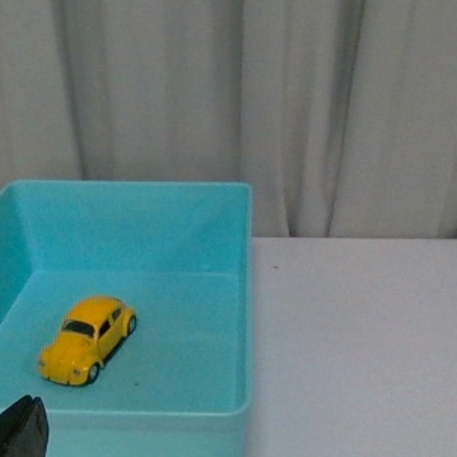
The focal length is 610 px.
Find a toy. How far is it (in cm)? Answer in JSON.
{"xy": [100, 321], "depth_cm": 48.0}
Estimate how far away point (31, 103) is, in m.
0.56
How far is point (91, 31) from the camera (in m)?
0.53
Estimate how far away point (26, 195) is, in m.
0.59
